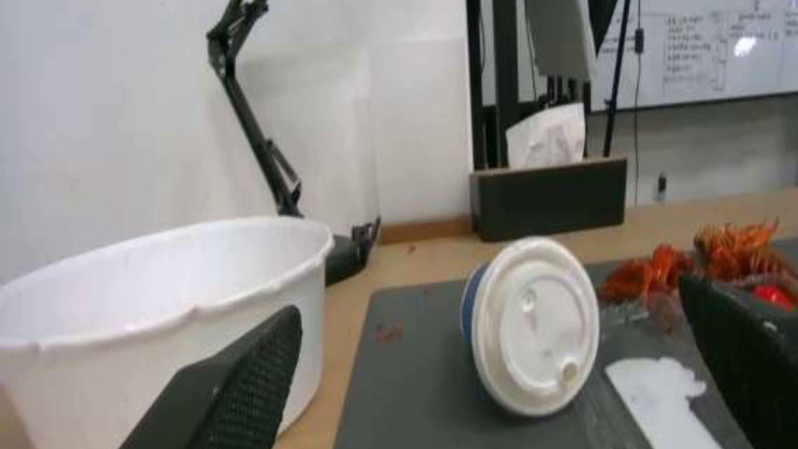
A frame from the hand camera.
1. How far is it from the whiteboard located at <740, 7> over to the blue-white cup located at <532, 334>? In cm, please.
284.9 centimeters
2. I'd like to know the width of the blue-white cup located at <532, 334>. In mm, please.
90 millimeters
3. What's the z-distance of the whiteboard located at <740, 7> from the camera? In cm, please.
243.5 centimeters
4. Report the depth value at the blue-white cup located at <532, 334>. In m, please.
0.296 meters
